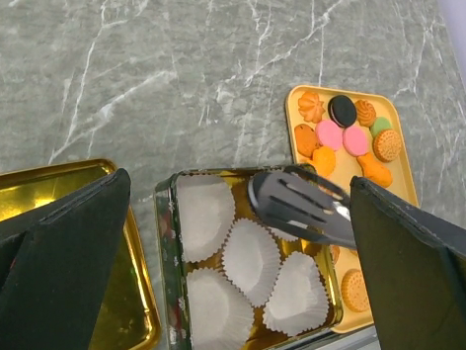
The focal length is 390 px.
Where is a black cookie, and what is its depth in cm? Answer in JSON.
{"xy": [341, 109], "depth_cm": 54.4}
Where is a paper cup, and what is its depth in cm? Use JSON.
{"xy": [251, 257], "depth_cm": 39.9}
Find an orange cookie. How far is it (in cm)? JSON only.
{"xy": [387, 143], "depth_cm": 57.0}
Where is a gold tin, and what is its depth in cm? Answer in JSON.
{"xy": [126, 332], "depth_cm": 33.3}
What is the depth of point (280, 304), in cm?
41.5
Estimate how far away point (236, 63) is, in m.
0.48
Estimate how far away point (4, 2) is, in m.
0.36
